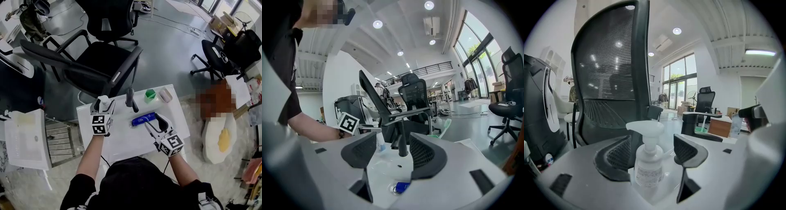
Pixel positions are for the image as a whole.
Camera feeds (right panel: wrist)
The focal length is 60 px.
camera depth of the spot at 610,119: 0.19 m
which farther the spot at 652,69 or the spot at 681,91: The spot at 652,69
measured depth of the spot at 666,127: 1.55 m
